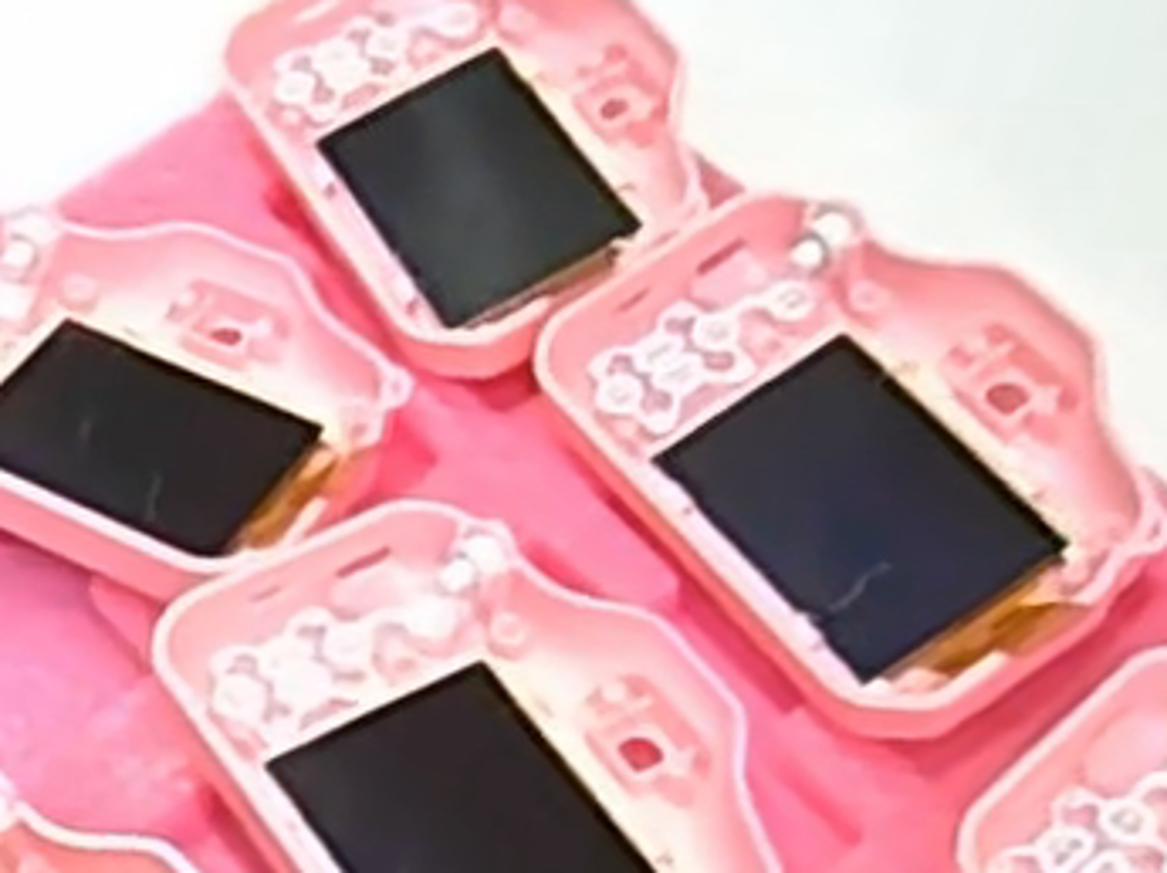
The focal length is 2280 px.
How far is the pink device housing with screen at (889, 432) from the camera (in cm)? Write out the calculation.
Opposite edges: (672, 234), (1071, 648)
Actual span ≈ 7.9 cm
Span in pixels = √((1071 − 672)² + (648 − 234)²) = 575 px
Depth = focal length × actual span / span in pixels = 2280 × 7.9 / 575 = 31.3 cm
